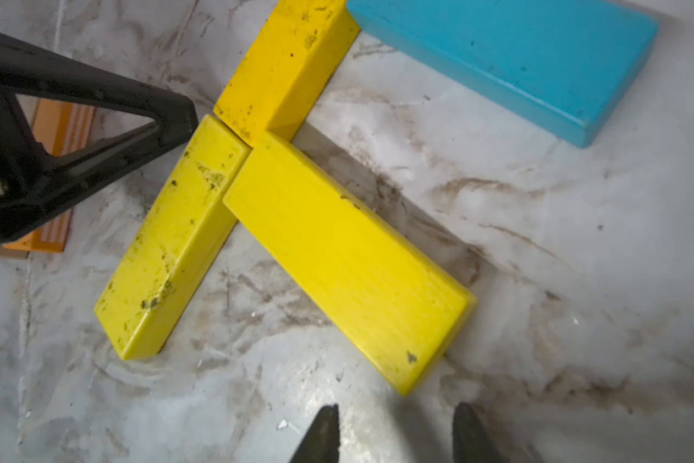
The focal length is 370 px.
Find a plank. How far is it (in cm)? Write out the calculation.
Location: (189, 222)
Edge pixels: (115, 349), (238, 138)
Span in pixels = sqrt((238 - 115)^2 + (349 - 138)^2) = 244 px
Real span: about 8.9 cm
Depth = focal length * real span / span in pixels = 370 * 8.9 / 244 = 13.5 cm
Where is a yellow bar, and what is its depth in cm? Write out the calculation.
Location: (383, 291)
Edge pixels: (310, 295), (376, 216)
Span in pixels = sqrt((376 - 310)^2 + (295 - 216)^2) = 103 px
Real span: about 3.0 cm
Depth = focal length * real span / span in pixels = 370 * 3.0 / 103 = 10.8 cm
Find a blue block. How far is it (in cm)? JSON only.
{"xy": [537, 43], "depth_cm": 9.7}
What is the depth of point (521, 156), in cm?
10.8
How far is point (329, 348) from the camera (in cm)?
12.1
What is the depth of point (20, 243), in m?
0.184
